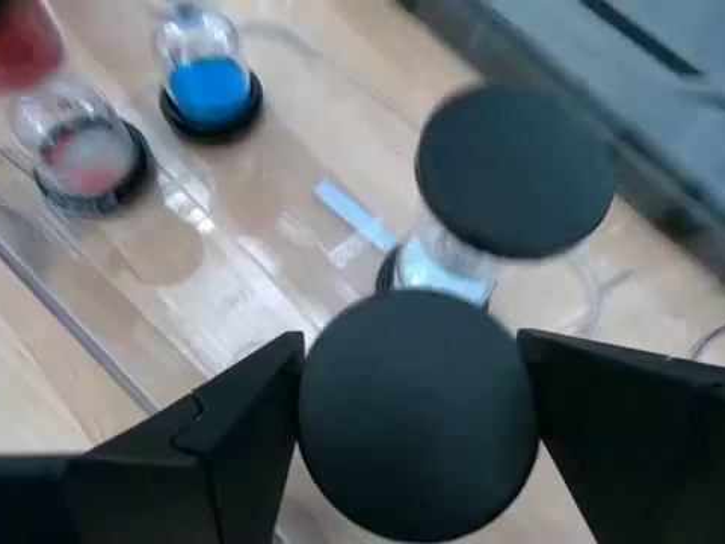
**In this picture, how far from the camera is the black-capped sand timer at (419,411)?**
Seen from the camera, the black-capped sand timer at (419,411) lies at a depth of 3 inches.

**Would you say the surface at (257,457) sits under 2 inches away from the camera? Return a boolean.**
false

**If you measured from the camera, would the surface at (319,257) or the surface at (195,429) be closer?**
From the camera's viewpoint, the closer of the surface at (319,257) and the surface at (195,429) is the surface at (195,429).

